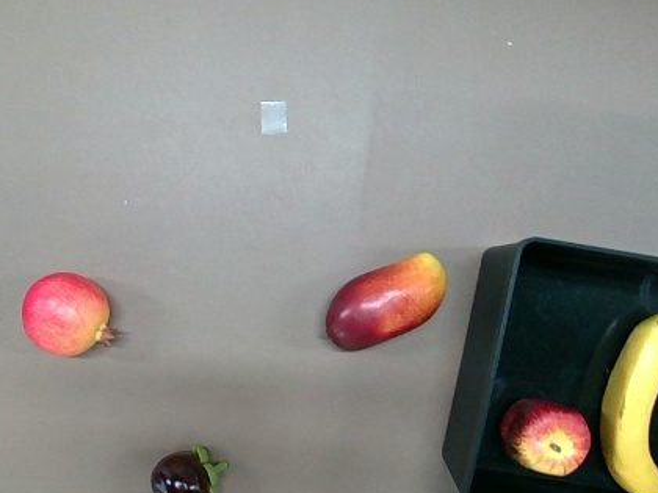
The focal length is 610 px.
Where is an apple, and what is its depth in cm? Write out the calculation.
Position in the image: (545, 434)
Opposite edges: (533, 470), (556, 403)
Span in the image = √((556 - 533)² + (470 - 403)²) = 71 px
Physical span ≈ 6.5 cm
Depth = focal length · physical span / span in the image = 610 · 6.5 / 71 = 55.8 cm
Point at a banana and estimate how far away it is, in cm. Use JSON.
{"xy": [633, 385], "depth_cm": 56.3}
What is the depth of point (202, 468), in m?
0.57
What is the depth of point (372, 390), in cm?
60.2
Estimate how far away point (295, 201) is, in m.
0.58
